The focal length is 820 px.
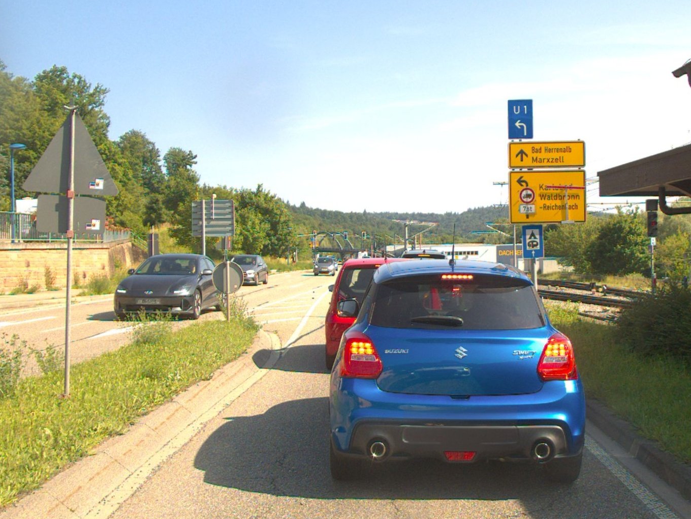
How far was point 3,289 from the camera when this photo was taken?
27.7 metres

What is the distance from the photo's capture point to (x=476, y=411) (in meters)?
5.12

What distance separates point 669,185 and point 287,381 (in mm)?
6983

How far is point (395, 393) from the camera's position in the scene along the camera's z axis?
17.2 ft

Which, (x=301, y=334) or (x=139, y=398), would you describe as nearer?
(x=139, y=398)

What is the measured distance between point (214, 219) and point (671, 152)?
51.1 meters

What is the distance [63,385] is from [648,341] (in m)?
7.39

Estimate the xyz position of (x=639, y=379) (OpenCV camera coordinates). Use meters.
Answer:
(3.20, 1.24, 8.79)

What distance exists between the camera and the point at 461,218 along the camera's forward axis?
19451 millimetres

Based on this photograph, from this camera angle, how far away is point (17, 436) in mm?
6089

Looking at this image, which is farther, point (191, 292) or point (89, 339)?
point (191, 292)

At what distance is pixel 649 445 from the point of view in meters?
6.31

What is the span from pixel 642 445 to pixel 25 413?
5033mm

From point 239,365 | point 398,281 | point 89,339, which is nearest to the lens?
point 398,281

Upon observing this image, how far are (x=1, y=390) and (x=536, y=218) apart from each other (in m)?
13.9

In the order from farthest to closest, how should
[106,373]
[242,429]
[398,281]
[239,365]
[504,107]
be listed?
[504,107], [239,365], [106,373], [242,429], [398,281]

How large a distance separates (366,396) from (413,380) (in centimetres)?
32

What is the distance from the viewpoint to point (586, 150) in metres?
19.0

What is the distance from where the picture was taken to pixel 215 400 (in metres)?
8.69

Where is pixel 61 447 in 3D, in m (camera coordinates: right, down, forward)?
(-2.01, 1.26, 5.93)

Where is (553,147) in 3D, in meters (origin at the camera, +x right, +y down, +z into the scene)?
(4.87, -2.49, 19.01)

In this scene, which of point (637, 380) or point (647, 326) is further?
point (647, 326)

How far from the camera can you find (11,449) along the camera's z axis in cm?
573
